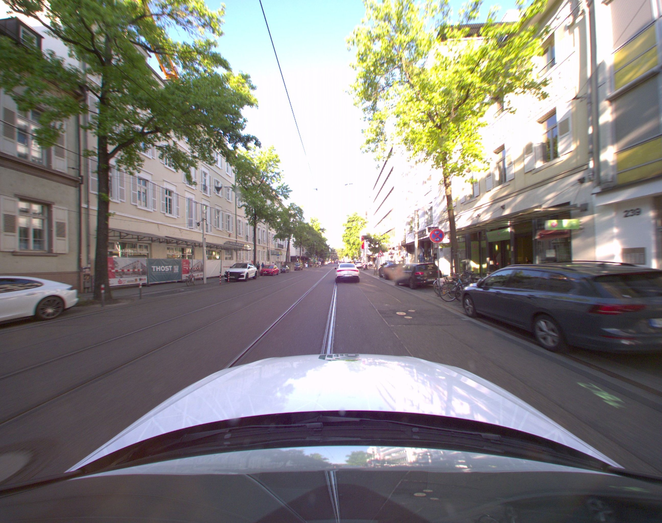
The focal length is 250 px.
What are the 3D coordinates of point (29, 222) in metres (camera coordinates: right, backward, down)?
(-16.54, -13.38, -2.03)

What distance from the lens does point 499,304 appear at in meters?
5.55

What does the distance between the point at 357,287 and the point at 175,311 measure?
29.0 feet

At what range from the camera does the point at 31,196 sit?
11.5 metres

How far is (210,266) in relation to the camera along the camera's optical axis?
2587 centimetres

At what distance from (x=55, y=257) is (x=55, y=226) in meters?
1.53

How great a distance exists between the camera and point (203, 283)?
65.5 feet

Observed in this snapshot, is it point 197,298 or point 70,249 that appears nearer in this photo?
point 197,298

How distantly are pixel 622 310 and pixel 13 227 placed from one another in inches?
768

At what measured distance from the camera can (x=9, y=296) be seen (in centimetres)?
672

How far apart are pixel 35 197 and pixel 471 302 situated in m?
18.9

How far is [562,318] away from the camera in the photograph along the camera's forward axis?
3.95 metres

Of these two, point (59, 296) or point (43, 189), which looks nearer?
point (59, 296)

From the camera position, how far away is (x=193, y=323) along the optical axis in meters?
6.44

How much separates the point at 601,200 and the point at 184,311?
14011 millimetres

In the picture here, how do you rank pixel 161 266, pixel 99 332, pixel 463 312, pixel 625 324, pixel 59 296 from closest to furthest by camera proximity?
pixel 625 324
pixel 99 332
pixel 463 312
pixel 59 296
pixel 161 266

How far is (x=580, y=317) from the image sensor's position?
3.70 metres

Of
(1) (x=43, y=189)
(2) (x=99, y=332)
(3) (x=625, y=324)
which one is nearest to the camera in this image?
(3) (x=625, y=324)

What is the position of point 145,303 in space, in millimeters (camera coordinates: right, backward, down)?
(-7988, -10431, 1804)

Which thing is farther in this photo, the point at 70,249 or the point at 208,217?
the point at 208,217

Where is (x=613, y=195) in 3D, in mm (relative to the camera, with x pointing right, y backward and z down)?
(8528, -7596, -1949)

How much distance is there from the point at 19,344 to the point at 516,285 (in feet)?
34.1

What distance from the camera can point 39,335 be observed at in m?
5.85
